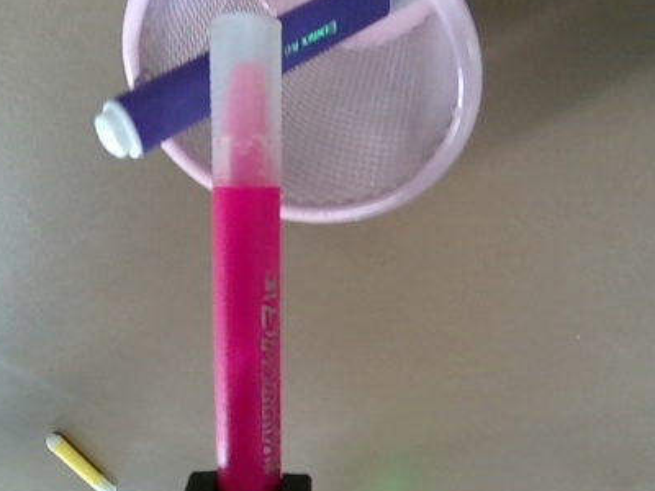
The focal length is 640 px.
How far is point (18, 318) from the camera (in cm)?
46.6
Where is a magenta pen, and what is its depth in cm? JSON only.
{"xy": [246, 41], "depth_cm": 12.5}
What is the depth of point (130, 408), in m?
0.55
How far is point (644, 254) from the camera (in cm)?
30.2
